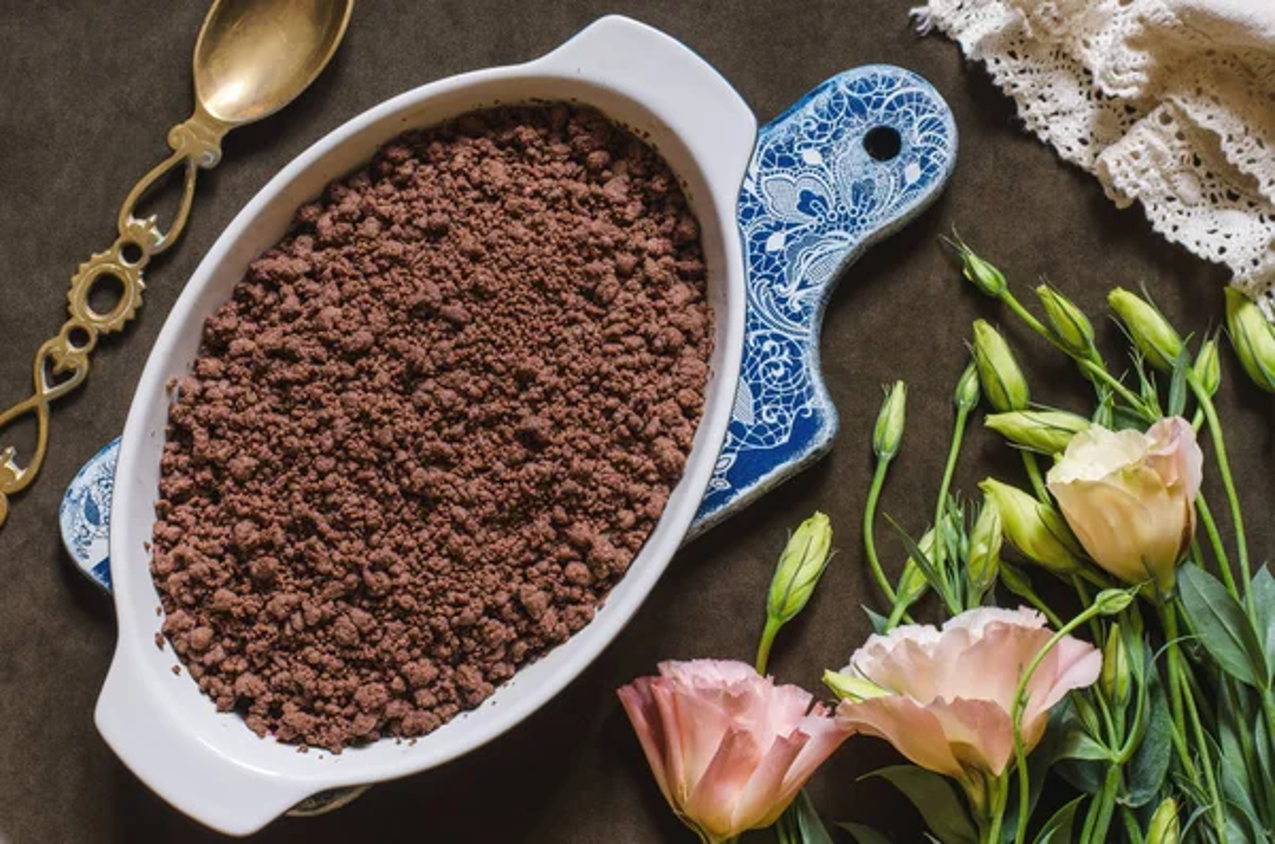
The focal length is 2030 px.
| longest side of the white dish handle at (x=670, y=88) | 6 centimetres |
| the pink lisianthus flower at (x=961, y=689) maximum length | 7 centimetres |
